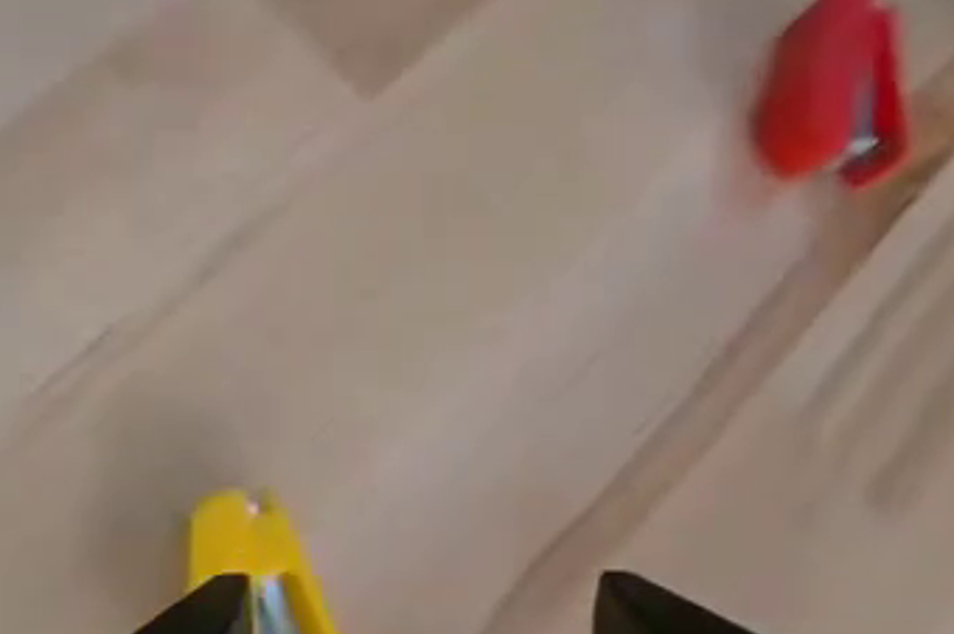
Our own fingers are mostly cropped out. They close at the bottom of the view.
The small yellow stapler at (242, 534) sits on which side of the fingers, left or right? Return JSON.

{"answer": "left"}

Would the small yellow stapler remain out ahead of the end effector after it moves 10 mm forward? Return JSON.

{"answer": true}

